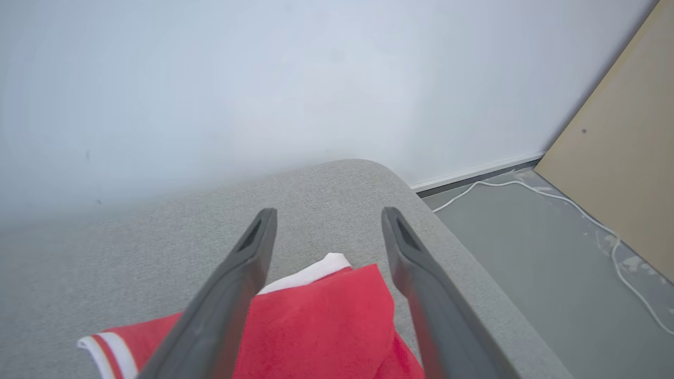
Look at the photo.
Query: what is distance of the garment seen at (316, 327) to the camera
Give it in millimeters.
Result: 203 mm.
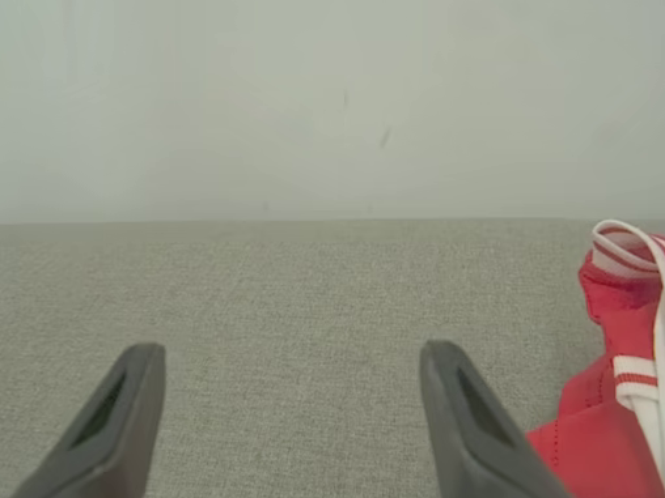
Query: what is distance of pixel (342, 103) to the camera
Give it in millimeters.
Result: 544 mm.
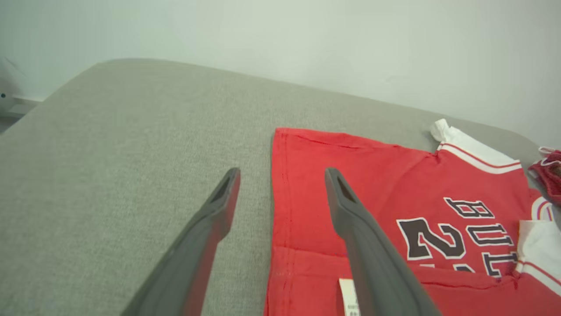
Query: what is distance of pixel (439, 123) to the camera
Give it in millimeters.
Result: 334 mm.
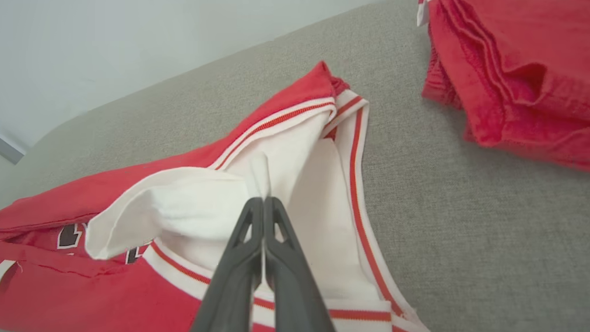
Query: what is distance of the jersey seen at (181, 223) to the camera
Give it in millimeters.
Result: 142 mm.
